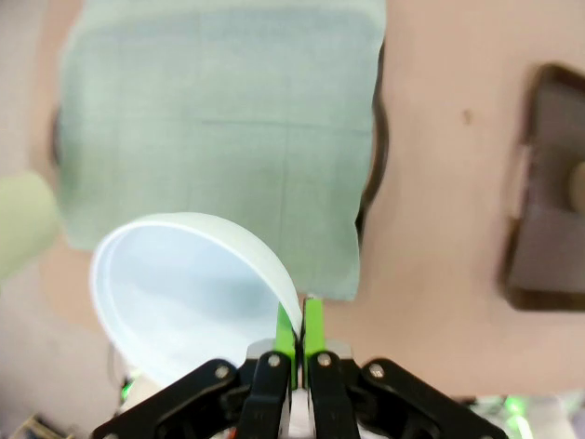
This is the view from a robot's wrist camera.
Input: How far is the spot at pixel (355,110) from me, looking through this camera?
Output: ~32 cm
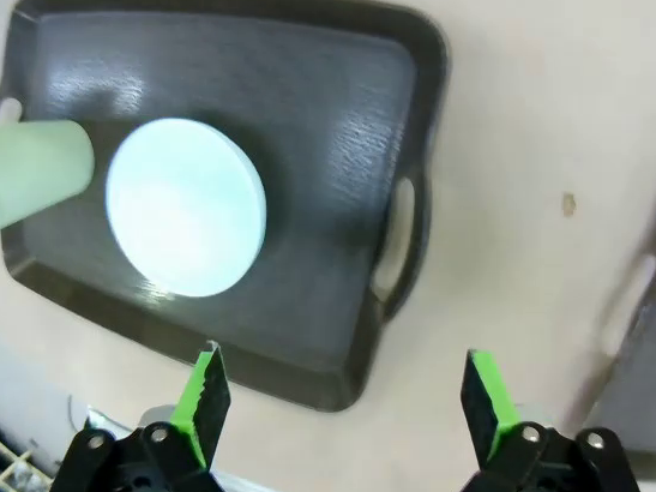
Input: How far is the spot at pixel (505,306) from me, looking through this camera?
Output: ~29 cm
